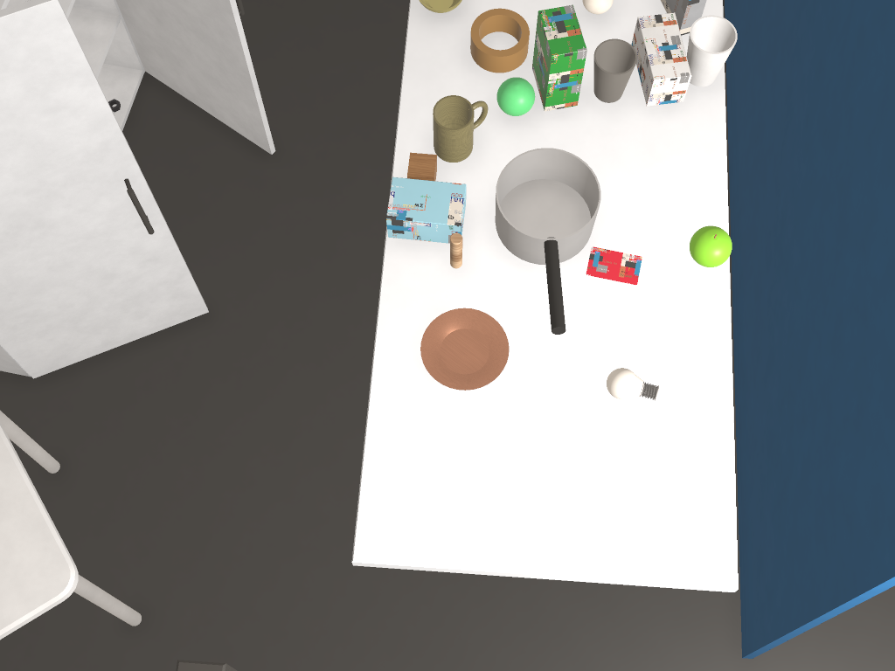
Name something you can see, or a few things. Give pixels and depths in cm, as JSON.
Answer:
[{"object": "mug", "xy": [455, 117], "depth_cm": 196.9}, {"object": "card", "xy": [614, 266], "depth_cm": 190.3}]

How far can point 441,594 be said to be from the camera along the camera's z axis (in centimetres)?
233.6

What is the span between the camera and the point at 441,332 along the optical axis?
1849mm

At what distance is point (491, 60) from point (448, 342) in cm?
53.2

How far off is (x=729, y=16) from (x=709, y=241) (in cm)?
120.2

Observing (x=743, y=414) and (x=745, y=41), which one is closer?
(x=743, y=414)

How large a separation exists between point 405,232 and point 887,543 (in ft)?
2.885

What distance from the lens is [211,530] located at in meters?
2.388

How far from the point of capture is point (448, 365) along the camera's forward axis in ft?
6.011

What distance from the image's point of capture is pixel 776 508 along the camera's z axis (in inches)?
82.65

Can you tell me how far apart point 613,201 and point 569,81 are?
217mm

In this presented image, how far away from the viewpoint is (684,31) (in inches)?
81.56

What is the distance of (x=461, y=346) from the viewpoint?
1.845m

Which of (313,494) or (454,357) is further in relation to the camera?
(313,494)

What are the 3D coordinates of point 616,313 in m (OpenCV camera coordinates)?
(0.276, -0.036, 1.871)

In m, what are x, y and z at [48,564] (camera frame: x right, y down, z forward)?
(-0.663, 0.381, 1.901)

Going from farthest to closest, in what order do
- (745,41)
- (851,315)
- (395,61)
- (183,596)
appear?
(395,61)
(745,41)
(183,596)
(851,315)

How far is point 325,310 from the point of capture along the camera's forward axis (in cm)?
258.1
